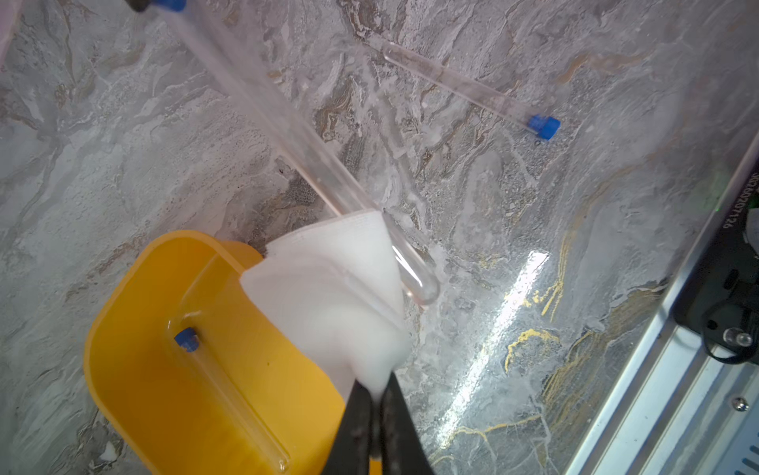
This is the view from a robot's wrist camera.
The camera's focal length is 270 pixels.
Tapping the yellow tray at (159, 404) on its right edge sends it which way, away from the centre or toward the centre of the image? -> away from the centre
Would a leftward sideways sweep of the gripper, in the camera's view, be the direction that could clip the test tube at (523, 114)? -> no
